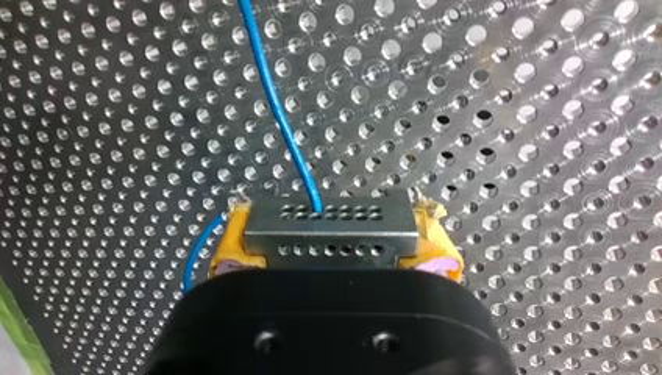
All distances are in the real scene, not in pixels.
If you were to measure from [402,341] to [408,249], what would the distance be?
0.041 m

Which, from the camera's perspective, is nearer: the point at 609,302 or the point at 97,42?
the point at 609,302

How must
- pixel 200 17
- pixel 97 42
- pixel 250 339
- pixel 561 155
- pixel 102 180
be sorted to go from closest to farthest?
pixel 250 339 < pixel 561 155 < pixel 200 17 < pixel 97 42 < pixel 102 180

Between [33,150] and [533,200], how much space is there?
1.190 feet

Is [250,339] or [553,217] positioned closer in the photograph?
[250,339]

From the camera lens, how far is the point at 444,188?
0.921 feet

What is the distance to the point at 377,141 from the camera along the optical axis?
27.9 centimetres

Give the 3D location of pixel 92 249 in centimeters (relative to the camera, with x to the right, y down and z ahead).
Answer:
(-20.4, 4.1, 40.1)

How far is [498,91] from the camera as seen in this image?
0.807ft

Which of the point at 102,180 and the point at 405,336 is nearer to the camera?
the point at 405,336

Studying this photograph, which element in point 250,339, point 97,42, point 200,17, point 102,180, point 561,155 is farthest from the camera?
point 102,180

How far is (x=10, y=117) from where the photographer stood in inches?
14.13

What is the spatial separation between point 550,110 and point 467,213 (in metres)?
0.074

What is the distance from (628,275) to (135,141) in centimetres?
32.7

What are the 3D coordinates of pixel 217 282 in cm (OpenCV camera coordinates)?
(-2.1, 1.5, 8.7)

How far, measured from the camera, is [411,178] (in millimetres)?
283

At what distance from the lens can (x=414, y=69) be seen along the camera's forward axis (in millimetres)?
253

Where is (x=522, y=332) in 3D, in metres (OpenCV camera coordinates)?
(0.125, 0.086, 0.311)

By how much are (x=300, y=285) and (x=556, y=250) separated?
23.6 centimetres

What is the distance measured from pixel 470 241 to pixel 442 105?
3.48 inches

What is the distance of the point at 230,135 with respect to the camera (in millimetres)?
307

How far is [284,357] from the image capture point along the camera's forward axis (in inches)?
2.84

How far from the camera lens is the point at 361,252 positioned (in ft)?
0.379
